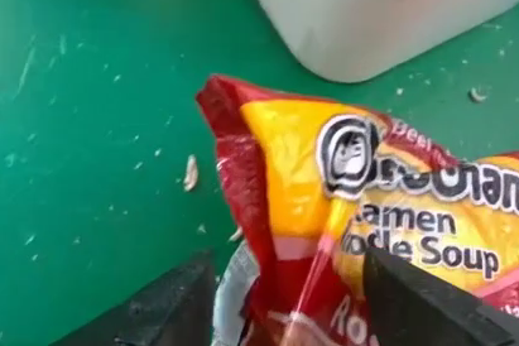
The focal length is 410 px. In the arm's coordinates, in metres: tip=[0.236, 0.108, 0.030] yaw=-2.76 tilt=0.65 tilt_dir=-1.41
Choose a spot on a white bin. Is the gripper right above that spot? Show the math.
White bin: pixel (360, 13)
Spot straight below the gripper: (291, 264)
Error right in the image ≈ 0.021 m
Error up in the image ≈ 0.073 m
Image right, in the arm's axes = (cos(yaw), sin(yaw)) = (cos(-2.76), sin(-2.76)) = (-0.928, -0.372)
Image up, in the arm's axes = (-sin(yaw), cos(yaw)) = (0.372, -0.928)
Move = error right × image right + error up × image up = 0.021 × (-0.928, -0.372) + 0.073 × (0.372, -0.928) = (0.008, -0.076) m
Goal = tip + move = (0.236, 0.108) + (0.008, -0.076) = (0.244, 0.032) m
Distance to move = √(0.008² + (-0.076)²) = 0.076 m
Lined up (within 0.02 m)? 0.076 ≥ 0.02, so no
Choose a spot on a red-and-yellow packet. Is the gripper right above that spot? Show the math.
Red-and-yellow packet: pixel (344, 184)
Spot straight below the gripper: (291, 264)
Error right in the image ≈ 0.008 m
Error up in the image ≈ 0.016 m
Image right, in the arm's axes = (cos(yaw), sin(yaw)) = (cos(-2.76), sin(-2.76)) = (-0.928, -0.372)
Image up, in the arm's axes = (-sin(yaw), cos(yaw)) = (0.372, -0.928)
Move = error right × image right + error up × image up = 0.008 × (-0.928, -0.372) + 0.016 × (0.372, -0.928) = (-0.001, -0.018) m
Goal = tip + move = (0.236, 0.108) + (-0.001, -0.018) = (0.235, 0.090) m
Distance to move = √((-0.001)² + (-0.018)²) = 0.018 m
Lined up (within 0.02 m)? 0.018 < 0.02, so yes
